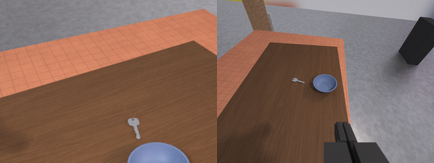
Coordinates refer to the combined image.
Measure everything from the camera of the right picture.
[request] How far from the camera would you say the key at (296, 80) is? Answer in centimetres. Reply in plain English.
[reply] The photo places the key at (296, 80) at a depth of 43.2cm.
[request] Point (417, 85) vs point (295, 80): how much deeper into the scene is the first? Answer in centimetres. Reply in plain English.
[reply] The depth gap between point (295, 80) and the farther point (417, 85) is 132.8cm.
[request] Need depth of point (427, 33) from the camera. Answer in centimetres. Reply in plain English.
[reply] Measured from the camera, point (427, 33) is 177.7cm away.
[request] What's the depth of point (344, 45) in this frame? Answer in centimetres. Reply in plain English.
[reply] In this image, the depth of point (344, 45) is roughly 249.4cm.
